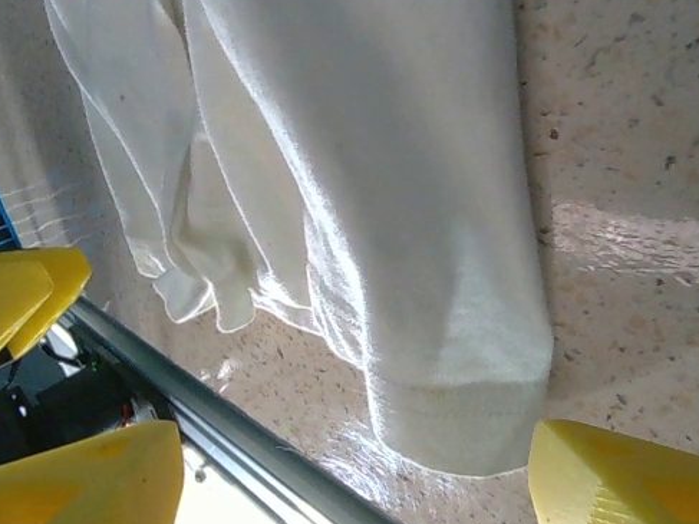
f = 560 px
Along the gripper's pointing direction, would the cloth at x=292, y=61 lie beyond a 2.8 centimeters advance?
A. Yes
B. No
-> A
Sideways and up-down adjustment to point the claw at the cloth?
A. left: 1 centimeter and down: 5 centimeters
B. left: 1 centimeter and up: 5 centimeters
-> B
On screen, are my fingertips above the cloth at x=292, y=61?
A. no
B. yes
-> A
